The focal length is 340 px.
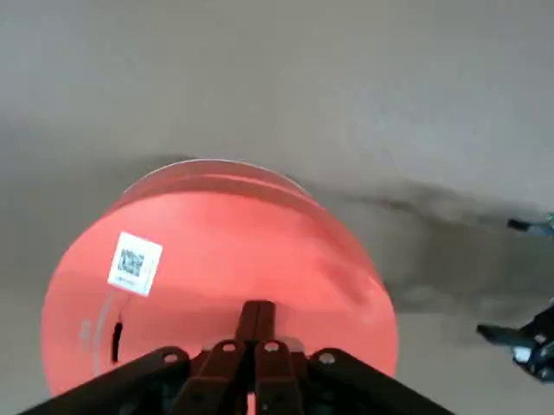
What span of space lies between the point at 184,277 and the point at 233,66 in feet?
0.74

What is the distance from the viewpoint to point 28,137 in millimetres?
295

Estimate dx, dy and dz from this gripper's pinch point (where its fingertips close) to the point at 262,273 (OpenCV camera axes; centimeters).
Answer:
(0.1, -2.2, 0.2)

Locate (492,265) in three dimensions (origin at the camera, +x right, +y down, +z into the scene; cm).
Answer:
(26.6, 6.7, 41.5)

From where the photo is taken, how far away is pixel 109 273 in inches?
6.09

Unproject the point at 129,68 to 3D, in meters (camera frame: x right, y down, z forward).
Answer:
(-0.132, -0.128, 0.296)

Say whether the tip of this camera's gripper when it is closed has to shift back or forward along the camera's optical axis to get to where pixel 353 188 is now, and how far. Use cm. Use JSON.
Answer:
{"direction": "forward", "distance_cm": 20.4}

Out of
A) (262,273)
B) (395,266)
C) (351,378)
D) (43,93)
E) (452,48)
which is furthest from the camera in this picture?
(395,266)

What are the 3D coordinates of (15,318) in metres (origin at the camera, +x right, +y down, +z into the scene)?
(-0.262, 0.106, 0.332)

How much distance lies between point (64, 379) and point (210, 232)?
104 mm

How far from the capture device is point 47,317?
0.16 meters

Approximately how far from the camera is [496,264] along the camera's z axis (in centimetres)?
41.5

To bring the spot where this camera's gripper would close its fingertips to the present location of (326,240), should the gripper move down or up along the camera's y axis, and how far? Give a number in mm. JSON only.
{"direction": "up", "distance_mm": 37}

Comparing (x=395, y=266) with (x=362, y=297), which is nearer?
(x=362, y=297)

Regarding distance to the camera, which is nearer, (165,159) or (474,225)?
(165,159)

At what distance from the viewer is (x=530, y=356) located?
0.966 ft

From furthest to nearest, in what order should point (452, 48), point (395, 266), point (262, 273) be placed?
1. point (395, 266)
2. point (452, 48)
3. point (262, 273)

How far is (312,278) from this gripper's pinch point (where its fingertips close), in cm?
3.1

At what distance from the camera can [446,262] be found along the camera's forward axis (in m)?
0.40

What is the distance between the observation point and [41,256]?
32.2cm

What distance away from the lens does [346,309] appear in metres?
0.16

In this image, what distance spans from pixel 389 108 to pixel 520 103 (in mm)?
156

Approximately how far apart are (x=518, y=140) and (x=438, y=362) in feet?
0.96

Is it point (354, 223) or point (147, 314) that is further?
point (354, 223)

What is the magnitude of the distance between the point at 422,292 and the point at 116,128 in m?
0.38

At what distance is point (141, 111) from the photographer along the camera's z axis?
306 millimetres

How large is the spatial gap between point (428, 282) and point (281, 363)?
1.171ft
